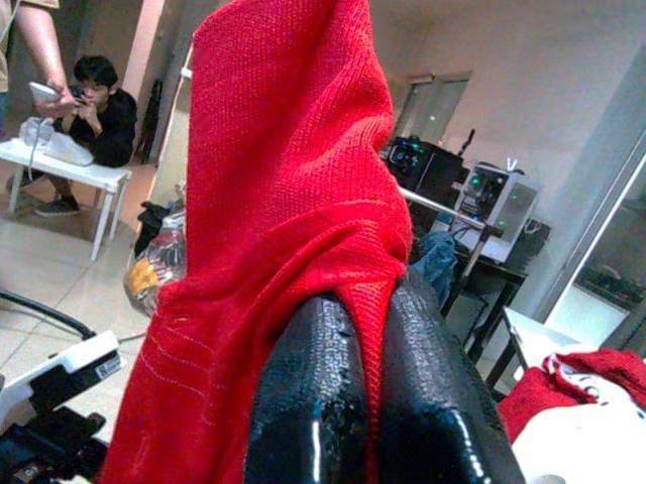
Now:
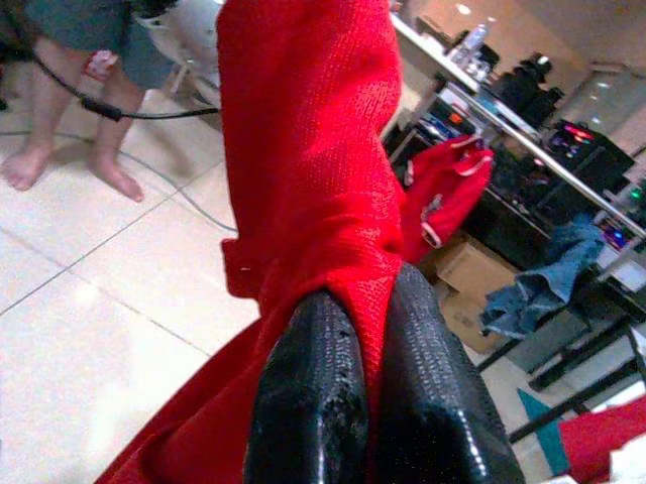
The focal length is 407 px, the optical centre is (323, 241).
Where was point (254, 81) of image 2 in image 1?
moved
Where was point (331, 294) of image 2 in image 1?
on the gripper
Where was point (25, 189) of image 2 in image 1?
out of view
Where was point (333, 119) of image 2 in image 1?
moved
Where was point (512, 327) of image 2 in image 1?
hidden
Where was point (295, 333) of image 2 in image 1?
on the gripper
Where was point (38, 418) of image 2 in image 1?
out of view
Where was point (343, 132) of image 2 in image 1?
moved
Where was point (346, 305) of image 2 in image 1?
on the gripper
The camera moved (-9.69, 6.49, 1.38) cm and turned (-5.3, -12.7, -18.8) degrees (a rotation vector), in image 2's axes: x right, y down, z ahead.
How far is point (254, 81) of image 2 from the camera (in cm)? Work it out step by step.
Same point in image 1: it moved, so can't triangulate
Estimated depth ~ 12.4 cm
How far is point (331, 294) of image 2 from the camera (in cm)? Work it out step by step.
Same point in image 1: it moves with the camera, so can't triangulate
Estimated depth ~ 7.0 cm
